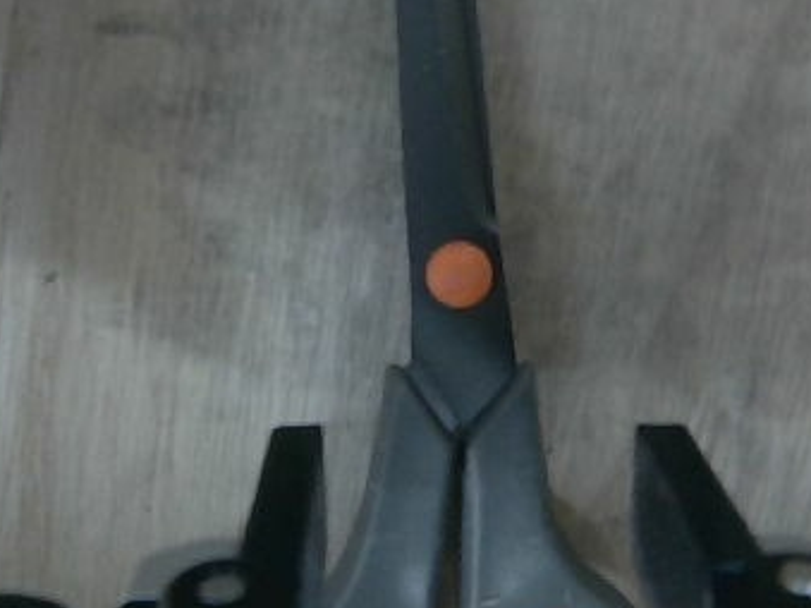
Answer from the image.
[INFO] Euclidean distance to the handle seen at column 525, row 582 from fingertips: 1.7 cm
